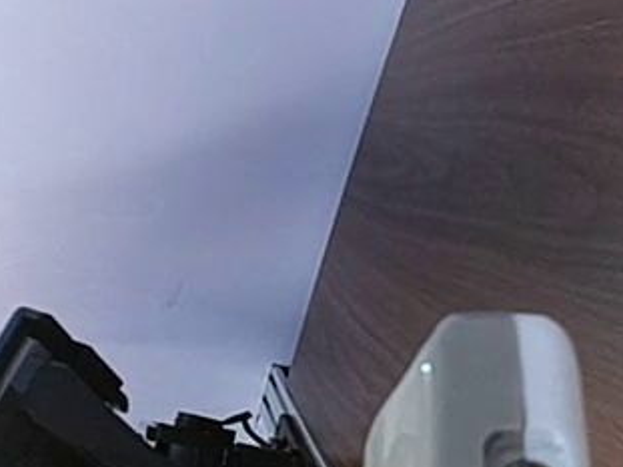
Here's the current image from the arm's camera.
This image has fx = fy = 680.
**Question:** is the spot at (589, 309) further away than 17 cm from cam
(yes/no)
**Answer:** yes

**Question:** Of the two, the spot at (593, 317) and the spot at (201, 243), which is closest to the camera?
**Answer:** the spot at (593, 317)

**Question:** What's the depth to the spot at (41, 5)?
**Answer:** 69.8 cm

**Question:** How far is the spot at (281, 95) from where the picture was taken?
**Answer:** 76.3 cm

